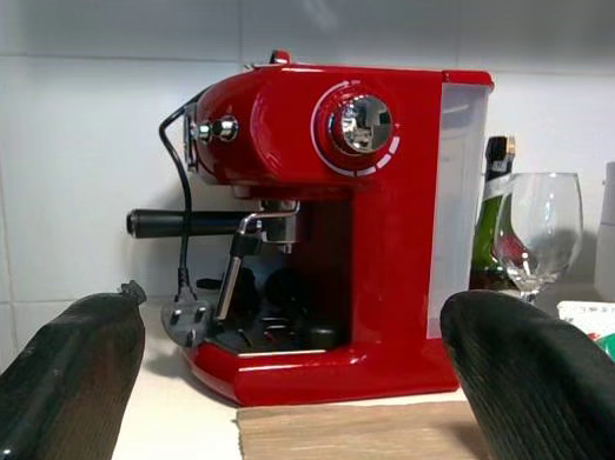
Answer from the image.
Looking at the red espresso machine, how wide is it? Answer in metres.
0.292
Let me know the depth of the red espresso machine. Answer in metres.
0.393
